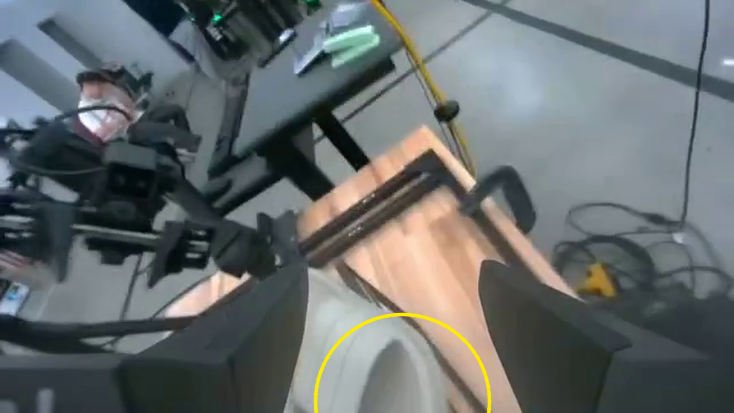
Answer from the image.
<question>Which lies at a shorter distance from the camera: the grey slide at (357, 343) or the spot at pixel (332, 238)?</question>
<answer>the grey slide at (357, 343)</answer>
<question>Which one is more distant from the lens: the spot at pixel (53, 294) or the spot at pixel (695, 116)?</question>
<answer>the spot at pixel (53, 294)</answer>
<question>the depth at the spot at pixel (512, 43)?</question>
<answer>217 cm</answer>
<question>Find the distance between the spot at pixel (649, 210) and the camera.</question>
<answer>122 cm</answer>
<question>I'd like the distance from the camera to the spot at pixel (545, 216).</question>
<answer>141 cm</answer>
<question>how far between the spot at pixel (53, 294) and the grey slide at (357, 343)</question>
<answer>519 cm</answer>
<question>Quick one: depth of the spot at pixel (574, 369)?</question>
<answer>7 cm</answer>
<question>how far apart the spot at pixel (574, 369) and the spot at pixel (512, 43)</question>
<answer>247 cm</answer>
